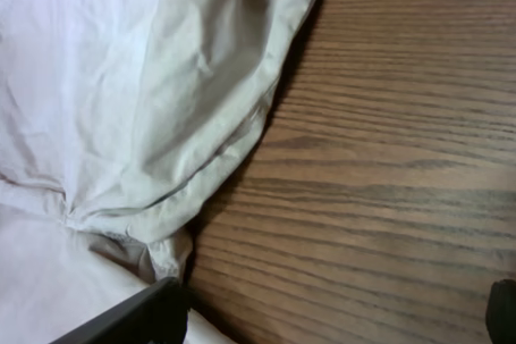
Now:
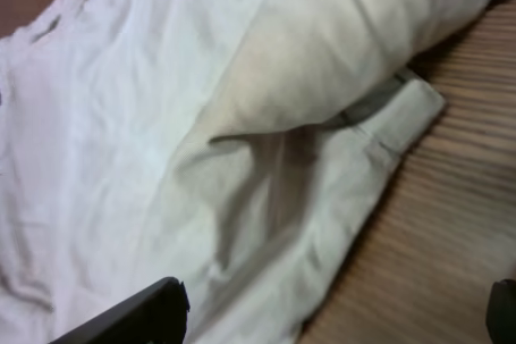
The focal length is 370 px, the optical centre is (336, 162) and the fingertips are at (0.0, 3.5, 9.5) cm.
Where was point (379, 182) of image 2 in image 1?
out of view
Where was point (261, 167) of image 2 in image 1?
out of view
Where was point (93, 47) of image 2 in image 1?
out of view
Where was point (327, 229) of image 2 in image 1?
[275, 32]
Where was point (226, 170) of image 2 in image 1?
out of view
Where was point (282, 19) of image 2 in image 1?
out of view
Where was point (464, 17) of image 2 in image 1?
out of view
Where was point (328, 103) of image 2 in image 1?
out of view
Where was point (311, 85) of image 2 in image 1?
out of view
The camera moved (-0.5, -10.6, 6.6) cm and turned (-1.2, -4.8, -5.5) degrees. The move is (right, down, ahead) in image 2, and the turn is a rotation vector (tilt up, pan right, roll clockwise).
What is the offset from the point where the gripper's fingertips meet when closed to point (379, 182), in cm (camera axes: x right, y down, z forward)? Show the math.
Match in image 1: out of view, so can't triangulate
Estimated depth ≈ 14.7 cm
Right of the camera = (x - centre x) · depth / focal length = (379 - 336) · 14.7 / 370 = 1.7 cm
Down from the camera = (y - centre y) · depth / focal length = (182 - 162) · 14.7 / 370 = 0.8 cm
Offset = (right, down, depth) - fingertips = (1.7, 0.8, 14.7) - (0.0, 3.5, 9.5) = (1.7, -2.7, 5.2) cm
Between the fingers? no
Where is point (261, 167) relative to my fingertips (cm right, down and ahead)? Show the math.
Match in image 1: out of view, so can't triangulate
Estimated depth ≈ 13.0 cm
Right of the camera = (x - centre x) · depth / focal length = (261 - 336) · 13.0 / 370 = -2.6 cm
Down from the camera = (y - centre y) · depth / focal length = (167 - 162) · 13.0 / 370 = 0.2 cm
Offset = (right, down, depth) - fingertips = (-2.6, 0.2, 13.0) - (0.0, 3.5, 9.5) = (-2.6, -3.3, 3.5) cm
Between the fingers? no
